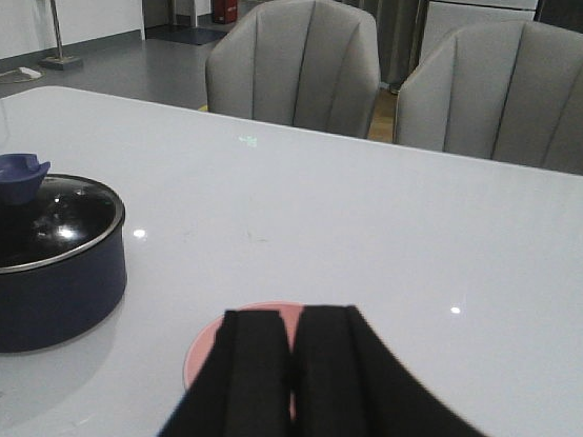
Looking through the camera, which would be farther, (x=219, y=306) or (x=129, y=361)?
(x=219, y=306)

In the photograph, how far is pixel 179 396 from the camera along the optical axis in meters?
0.412

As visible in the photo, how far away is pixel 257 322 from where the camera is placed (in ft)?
0.353

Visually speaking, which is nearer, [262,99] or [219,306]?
[219,306]

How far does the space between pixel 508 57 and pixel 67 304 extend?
3.353 ft

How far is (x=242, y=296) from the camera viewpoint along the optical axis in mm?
522

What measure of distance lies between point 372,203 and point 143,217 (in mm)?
303

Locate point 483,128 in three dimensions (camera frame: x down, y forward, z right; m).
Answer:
(-0.197, 1.141, 0.423)

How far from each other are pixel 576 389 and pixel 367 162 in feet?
1.528

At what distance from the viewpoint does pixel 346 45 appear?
118.6 centimetres

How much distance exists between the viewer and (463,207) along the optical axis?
70.4 centimetres

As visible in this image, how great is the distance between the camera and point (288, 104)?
128.2cm

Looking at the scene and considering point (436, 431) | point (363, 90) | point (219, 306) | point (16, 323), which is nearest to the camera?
point (436, 431)

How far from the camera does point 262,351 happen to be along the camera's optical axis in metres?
0.097

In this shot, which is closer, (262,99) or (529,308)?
(529,308)

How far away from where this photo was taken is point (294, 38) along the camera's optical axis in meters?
1.236

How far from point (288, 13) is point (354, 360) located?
48.74 inches

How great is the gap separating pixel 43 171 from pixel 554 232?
0.586m

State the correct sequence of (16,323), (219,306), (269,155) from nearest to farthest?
(16,323) → (219,306) → (269,155)

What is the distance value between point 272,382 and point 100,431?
1.149 ft

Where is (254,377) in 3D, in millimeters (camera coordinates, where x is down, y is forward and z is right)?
(27, 89, -6)

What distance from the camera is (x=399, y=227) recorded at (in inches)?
25.66

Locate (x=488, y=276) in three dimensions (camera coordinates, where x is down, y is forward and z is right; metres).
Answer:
(0.063, 0.568, 0.215)
